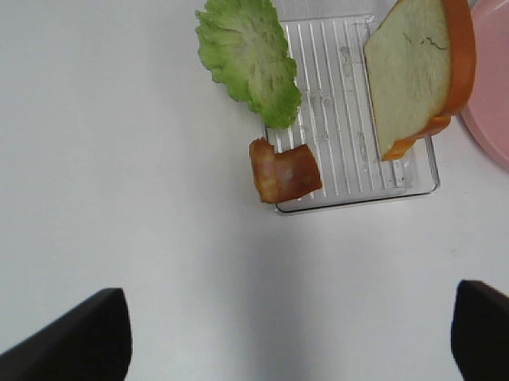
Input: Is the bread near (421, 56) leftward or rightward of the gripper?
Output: right
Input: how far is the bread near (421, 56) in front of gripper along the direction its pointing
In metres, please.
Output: 0.223 m
